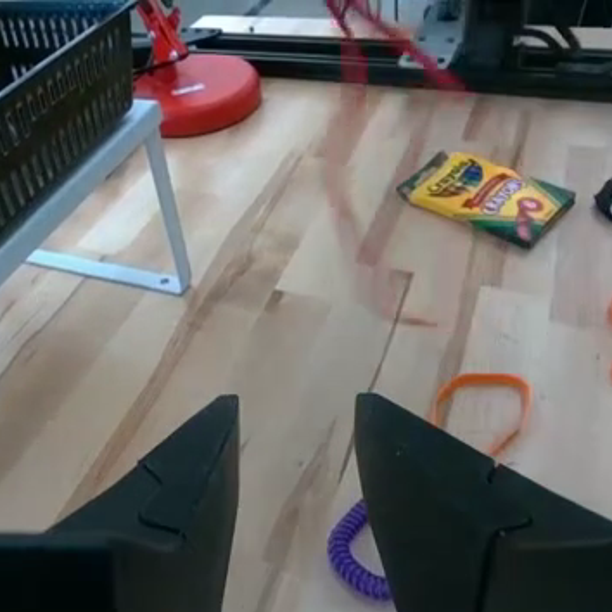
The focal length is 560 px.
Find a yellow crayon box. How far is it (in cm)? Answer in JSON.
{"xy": [460, 187], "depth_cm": 43.6}
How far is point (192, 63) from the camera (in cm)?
63.0
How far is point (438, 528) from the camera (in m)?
0.07
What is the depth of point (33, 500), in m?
0.30
